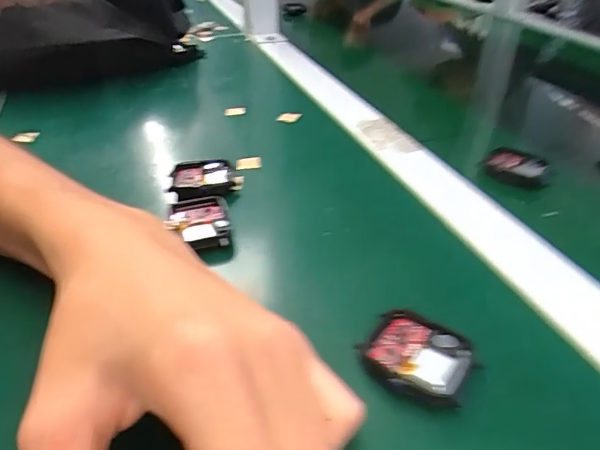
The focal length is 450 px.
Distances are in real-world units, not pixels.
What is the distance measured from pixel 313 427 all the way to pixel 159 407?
0.055 meters

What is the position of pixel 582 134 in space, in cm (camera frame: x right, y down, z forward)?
(60.1, -19.2, 96.5)

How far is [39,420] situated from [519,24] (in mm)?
842

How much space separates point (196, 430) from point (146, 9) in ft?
1.785

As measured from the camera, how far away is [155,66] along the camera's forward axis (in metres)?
0.534

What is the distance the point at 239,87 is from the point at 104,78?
0.145 metres

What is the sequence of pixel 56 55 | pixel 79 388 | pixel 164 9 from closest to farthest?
pixel 79 388
pixel 56 55
pixel 164 9

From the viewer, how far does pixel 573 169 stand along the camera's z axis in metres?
1.034

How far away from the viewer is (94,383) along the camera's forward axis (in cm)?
14.3

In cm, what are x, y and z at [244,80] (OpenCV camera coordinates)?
(-6.1, -15.8, 49.5)

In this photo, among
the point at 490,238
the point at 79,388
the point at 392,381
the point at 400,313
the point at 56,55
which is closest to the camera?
the point at 79,388

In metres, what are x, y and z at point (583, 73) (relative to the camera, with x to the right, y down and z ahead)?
(0.422, -0.225, 0.675)

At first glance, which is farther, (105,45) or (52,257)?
(105,45)

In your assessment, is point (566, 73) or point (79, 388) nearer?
point (79, 388)

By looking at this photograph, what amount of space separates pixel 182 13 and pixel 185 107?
4.61 inches

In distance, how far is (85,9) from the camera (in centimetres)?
50.9

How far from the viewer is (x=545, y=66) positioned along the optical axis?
2.512 ft

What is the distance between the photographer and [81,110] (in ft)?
1.601

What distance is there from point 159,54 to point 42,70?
5.16 inches

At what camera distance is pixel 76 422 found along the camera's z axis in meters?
0.140

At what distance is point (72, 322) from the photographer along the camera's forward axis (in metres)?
0.158

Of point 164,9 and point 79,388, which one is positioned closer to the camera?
point 79,388

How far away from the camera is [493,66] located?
2.804ft
